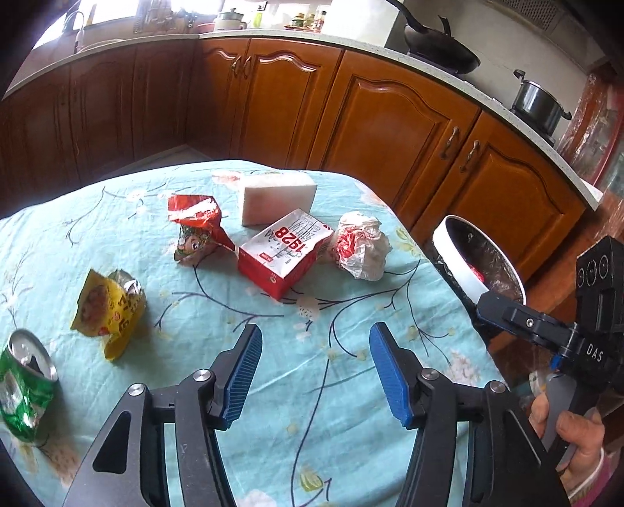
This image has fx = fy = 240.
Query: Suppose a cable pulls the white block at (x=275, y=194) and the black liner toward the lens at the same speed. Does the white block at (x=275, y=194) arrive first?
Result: yes
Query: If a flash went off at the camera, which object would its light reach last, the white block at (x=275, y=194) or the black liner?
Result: the black liner
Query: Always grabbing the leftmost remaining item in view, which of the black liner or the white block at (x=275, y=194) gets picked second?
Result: the black liner
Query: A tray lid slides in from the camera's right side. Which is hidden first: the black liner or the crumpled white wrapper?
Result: the black liner
